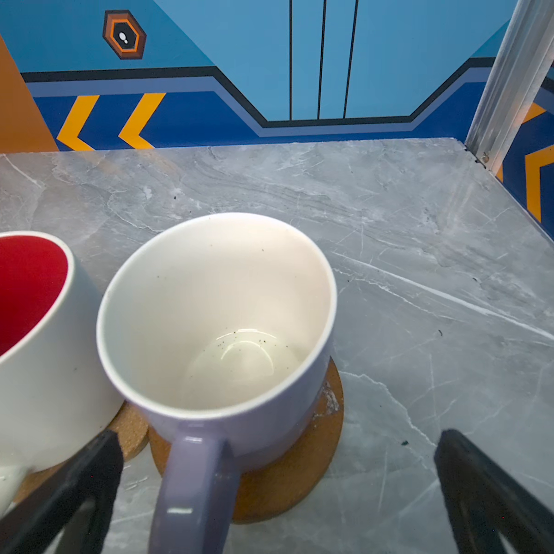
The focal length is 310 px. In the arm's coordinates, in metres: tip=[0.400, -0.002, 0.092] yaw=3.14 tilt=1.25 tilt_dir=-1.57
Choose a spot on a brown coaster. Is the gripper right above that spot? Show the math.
Brown coaster: pixel (273, 487)
Going straight down, the gripper lands at: (282, 500)
Error right in the picture ≈ -0.004 m
Error up in the picture ≈ 0.005 m
Picture right, in the arm's axes = (cos(yaw), sin(yaw)) = (cos(3.14), sin(3.14)) = (-1.000, 0.002)
Picture up, in the arm's axes = (-sin(yaw), cos(yaw)) = (-0.002, -1.000)
Move = error right × picture right + error up × picture up = -0.004 × (-1.000, 0.002) + 0.005 × (-0.002, -1.000) = (0.004, -0.005) m
Target = tip + move = (0.400, -0.002) + (0.004, -0.005) = (0.404, -0.007) m
Distance to move = √(0.004² + (-0.005)²) = 0.006 m
Lined up (within 0.02 m)? 0.006 < 0.02, so yes
